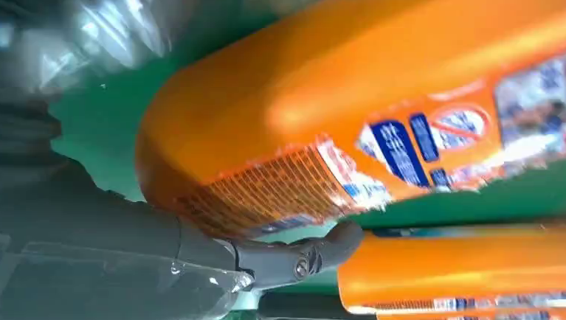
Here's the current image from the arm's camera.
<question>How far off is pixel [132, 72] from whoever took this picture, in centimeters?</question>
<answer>Roughly 16.0 cm.</answer>
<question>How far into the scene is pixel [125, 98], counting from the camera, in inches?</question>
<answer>About 7.0 in from the camera.</answer>
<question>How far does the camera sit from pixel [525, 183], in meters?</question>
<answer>The depth is 0.229 m.</answer>
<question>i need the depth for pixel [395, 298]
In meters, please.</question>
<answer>I'd estimate 0.277 m.</answer>
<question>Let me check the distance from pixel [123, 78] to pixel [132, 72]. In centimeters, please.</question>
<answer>They're about 0.8 cm apart.</answer>
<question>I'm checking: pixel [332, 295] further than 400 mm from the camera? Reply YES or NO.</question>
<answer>YES</answer>
